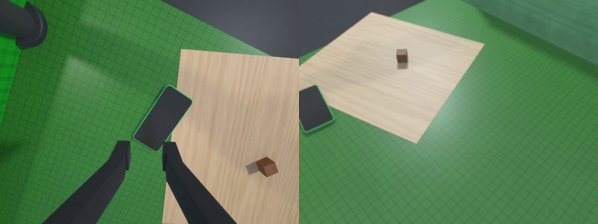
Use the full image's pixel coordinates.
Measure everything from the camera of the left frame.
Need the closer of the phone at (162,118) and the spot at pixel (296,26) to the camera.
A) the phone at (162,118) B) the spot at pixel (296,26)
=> A
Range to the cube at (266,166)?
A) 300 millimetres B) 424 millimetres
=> B
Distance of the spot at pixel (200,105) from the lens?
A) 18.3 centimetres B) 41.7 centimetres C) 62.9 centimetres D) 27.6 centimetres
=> B
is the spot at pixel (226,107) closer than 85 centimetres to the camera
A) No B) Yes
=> B
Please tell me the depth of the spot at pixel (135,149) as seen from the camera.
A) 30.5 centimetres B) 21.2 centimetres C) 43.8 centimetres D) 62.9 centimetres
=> C
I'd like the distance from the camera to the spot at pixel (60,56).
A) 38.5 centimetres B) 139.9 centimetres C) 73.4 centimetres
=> A
